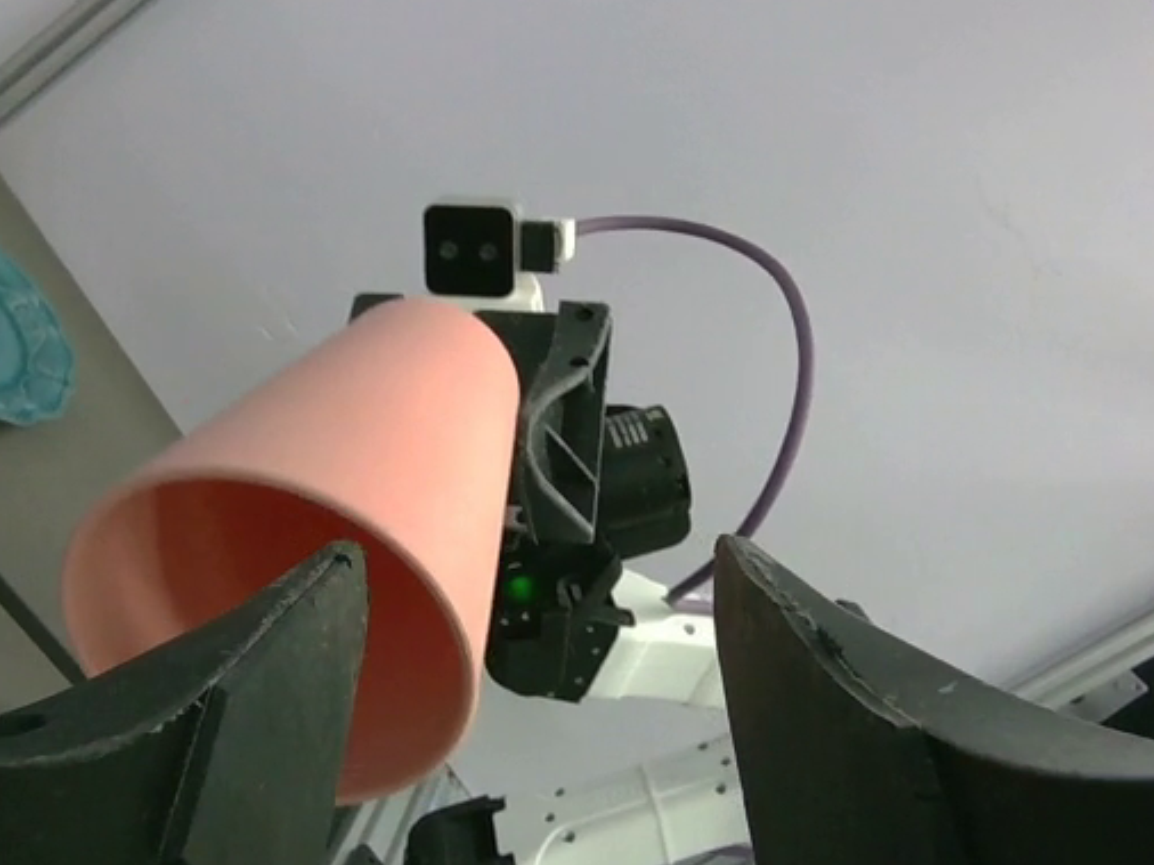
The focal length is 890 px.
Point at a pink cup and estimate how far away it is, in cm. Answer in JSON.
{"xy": [377, 441], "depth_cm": 17.9}
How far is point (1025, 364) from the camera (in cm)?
79.9
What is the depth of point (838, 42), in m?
0.774
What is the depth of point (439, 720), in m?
0.189
